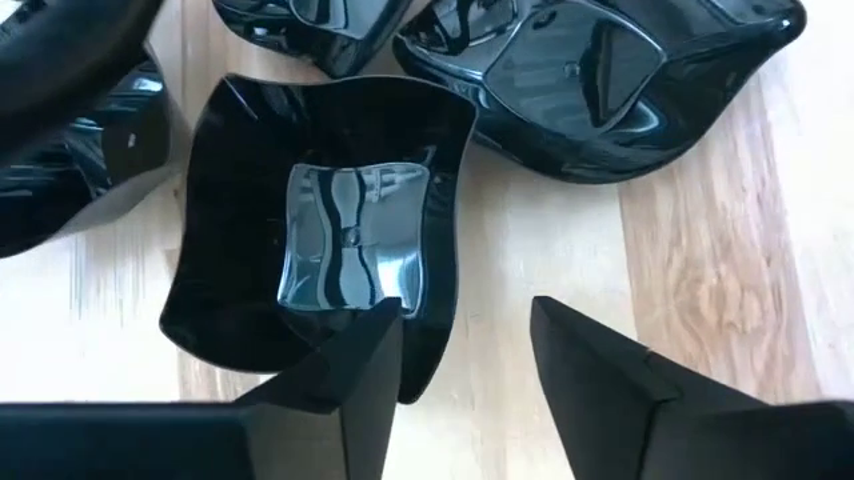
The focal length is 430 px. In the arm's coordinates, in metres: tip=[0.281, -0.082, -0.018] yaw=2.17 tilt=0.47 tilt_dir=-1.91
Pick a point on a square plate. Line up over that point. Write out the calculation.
Square plate: pixel (334, 240)
Going straight down, the gripper lands at: (493, 302)
Offset right in the image ≈ -0.057 m
Offset up in the image ≈ 0.022 m
Image right, in the arm's axes = (cos(yaw), sin(yaw)) = (cos(2.17), sin(2.17)) = (-0.564, 0.826)
Image up, in the arm's axes = (-sin(yaw), cos(yaw)) = (-0.826, -0.564)
Move = offset right × image right + offset up × image up = -0.057 × (-0.564, 0.826) + 0.022 × (-0.826, -0.564) = (0.014, -0.059) m
Goal = tip + move = (0.281, -0.082) + (0.014, -0.059) = (0.295, -0.141) m
Distance to move = √(0.014² + (-0.059)²) = 0.061 m
Lined up before moving (within 0.02 m)? 0.061 ≥ 0.02, so no
